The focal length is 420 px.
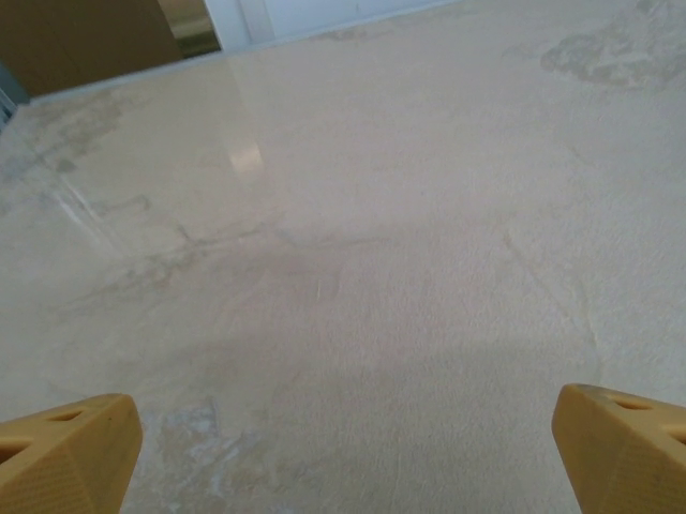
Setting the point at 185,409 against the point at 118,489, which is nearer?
the point at 118,489

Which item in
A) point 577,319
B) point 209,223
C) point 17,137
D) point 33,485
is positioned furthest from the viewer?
point 17,137

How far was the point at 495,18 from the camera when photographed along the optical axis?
1.146ft

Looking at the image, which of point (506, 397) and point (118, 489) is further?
point (506, 397)

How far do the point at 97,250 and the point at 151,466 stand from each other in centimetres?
14.2

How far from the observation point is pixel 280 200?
0.807ft

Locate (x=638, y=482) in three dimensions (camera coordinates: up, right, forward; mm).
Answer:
(-38, 49, 68)

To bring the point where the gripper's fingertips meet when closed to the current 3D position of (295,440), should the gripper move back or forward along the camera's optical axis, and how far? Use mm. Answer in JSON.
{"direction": "forward", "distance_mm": 62}

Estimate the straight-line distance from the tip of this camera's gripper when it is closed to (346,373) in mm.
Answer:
77

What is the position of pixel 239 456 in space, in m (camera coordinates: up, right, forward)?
(-0.076, -0.037, 0.155)

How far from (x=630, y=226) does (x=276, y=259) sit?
0.169 meters

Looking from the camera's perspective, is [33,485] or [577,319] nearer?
[33,485]

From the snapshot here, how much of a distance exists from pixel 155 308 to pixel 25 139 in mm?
272

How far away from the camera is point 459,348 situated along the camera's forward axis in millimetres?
167

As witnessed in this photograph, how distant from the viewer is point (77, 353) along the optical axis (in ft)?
0.656

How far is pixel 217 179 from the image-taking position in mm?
271

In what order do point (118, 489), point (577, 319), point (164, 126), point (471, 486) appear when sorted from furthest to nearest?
point (164, 126) → point (577, 319) → point (471, 486) → point (118, 489)

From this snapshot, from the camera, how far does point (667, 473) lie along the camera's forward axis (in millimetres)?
62

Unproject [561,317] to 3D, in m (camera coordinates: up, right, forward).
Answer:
(-0.026, 0.090, 0.168)

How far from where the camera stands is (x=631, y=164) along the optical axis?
0.215m

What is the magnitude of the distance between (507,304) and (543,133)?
124mm

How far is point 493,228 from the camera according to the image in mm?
204

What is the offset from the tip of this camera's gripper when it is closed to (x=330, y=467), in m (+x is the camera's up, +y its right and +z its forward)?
(-0.041, -0.004, 0.053)

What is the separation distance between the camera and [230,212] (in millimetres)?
247

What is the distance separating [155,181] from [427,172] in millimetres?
181

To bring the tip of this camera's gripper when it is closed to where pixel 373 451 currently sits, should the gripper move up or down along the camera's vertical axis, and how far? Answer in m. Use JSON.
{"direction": "down", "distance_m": 0.036}

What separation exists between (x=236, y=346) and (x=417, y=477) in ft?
0.304
